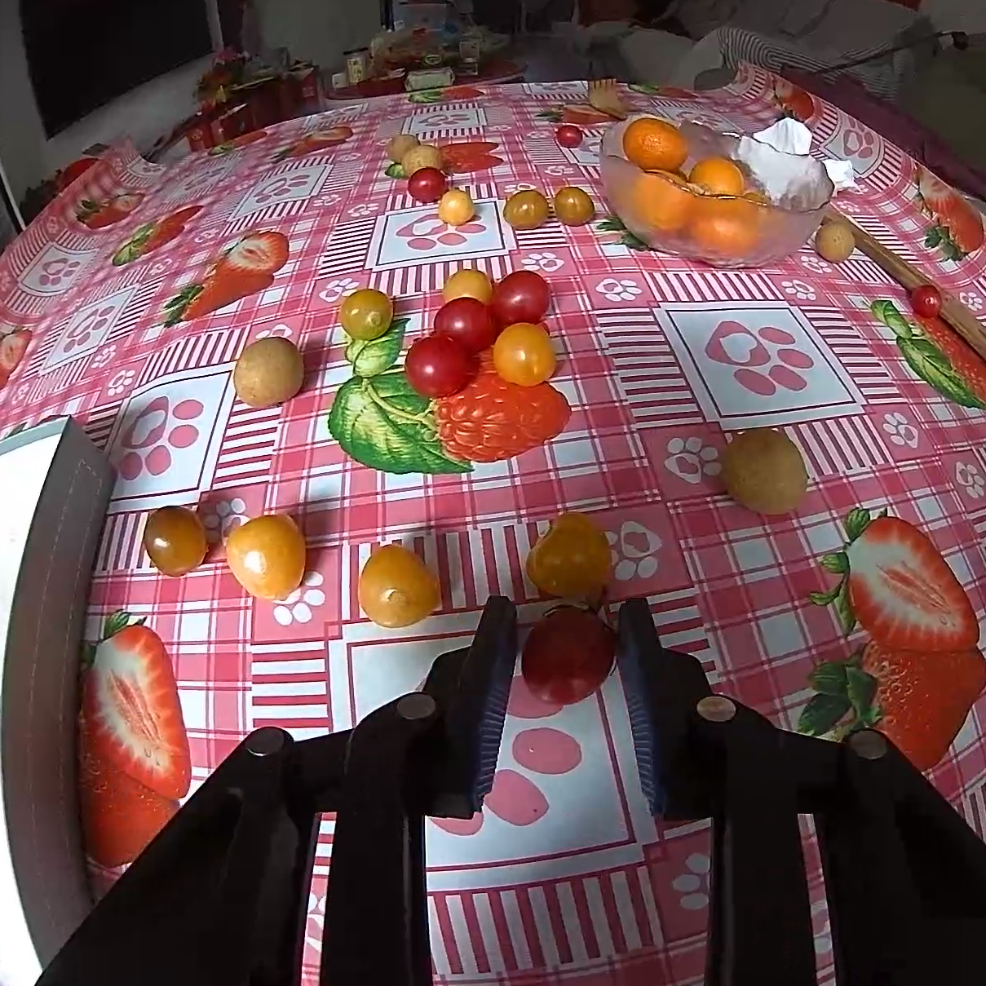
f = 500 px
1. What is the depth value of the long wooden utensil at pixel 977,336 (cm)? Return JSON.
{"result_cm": 21.0}
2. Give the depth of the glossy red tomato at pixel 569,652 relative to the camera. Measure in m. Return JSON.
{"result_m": 0.112}
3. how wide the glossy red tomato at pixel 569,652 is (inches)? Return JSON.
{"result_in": 0.9}
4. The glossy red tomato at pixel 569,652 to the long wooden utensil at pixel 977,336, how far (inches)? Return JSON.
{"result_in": 11.2}
